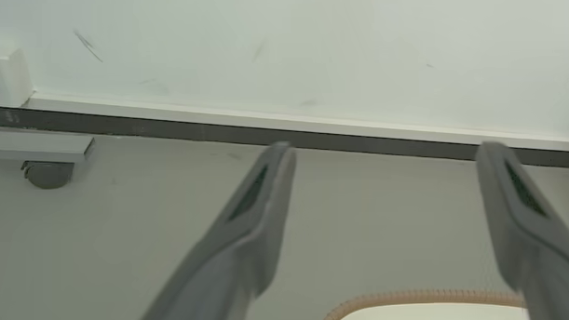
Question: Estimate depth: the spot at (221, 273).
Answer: Around 8.1 cm.

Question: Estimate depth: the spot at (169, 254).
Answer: Around 68.8 cm.

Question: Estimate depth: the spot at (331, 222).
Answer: Around 73.2 cm.

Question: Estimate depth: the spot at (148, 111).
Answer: Around 82.9 cm.

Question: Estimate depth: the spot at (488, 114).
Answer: Around 77.9 cm.

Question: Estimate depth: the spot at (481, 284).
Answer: Around 64.1 cm.

